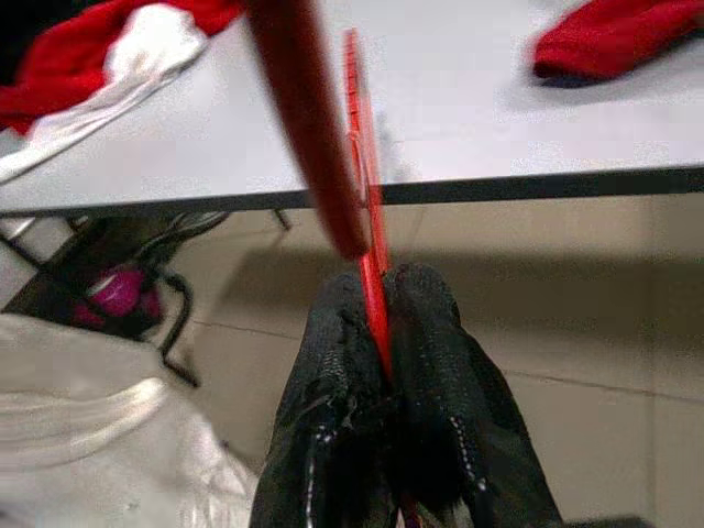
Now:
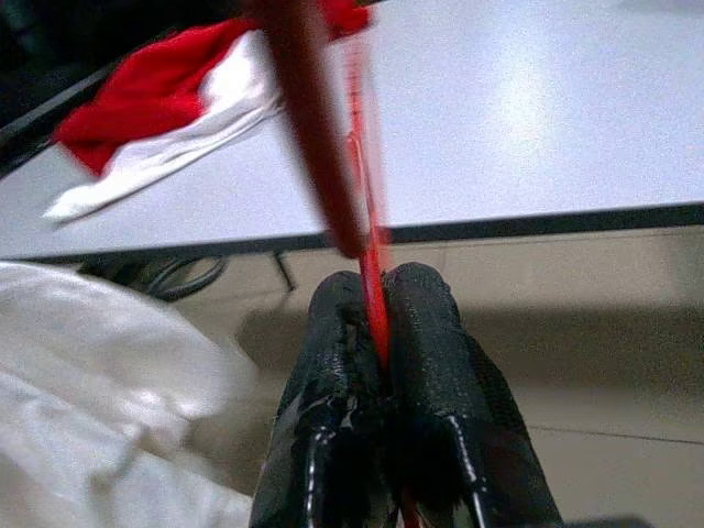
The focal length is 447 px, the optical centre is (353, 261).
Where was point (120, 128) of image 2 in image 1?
[35, 104]
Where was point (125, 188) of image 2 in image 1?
[41, 156]
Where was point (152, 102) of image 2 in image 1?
[60, 79]
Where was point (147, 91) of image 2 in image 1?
[60, 68]
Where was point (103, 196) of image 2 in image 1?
[24, 163]
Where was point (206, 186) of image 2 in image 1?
[84, 153]
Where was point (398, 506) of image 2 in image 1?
on the gripper
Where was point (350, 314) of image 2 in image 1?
on the gripper
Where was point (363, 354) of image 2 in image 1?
on the gripper
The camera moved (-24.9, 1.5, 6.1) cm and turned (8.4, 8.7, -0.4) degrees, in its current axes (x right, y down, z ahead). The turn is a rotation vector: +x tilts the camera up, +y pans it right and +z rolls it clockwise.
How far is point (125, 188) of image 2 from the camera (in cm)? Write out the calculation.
Same point in image 1: (41, 156)
Lens distortion: small
Corrected for the turn = (41, 156) rotated by (-8.4, -8.7, 0.4) degrees = (-62, 212)
Disparity in x = -62 − 125 = -187 px
Pixels from centre = -62 − 353 = -415 px
Depth = (focal length × move right − pixels from centre × move ahead) ÷ disparity = (447 × (-24.9) − (-415) × 6.1) ÷ (-187) = (-11130.3 − (-2531.5)) ÷ (-187) = -8598.8 ÷ (-187) = 46.0 cm
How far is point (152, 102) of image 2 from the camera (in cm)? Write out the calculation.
Same point in image 1: (60, 79)
Lens distortion: small
Corrected for the turn = (60, 79) rotated by (-8.4, -8.7, 0.4) degrees = (-28, 133)
Disparity in x = -28 − 152 = -180 px
Pixels from centre = -28 − 353 = -381 px
Depth = (focal length × move right − pixels from centre × move ahead) ÷ disparity = (447 × (-24.9) − (-381) × 6.1) ÷ (-180) = (-11130.3 − (-2324.1)) ÷ (-180) = -8806.2 ÷ (-180) = 48.9 cm
